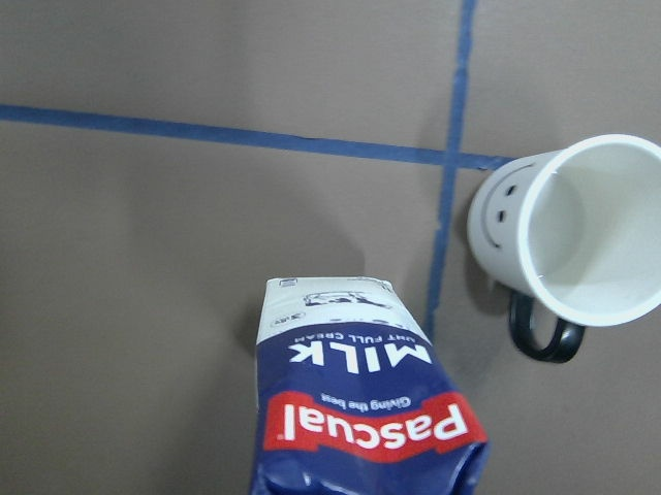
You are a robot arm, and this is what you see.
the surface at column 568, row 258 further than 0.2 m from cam yes
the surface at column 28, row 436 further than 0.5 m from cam no
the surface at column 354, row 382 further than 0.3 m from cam no
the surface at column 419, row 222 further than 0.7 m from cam no
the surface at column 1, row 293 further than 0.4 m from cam no
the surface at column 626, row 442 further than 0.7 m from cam no
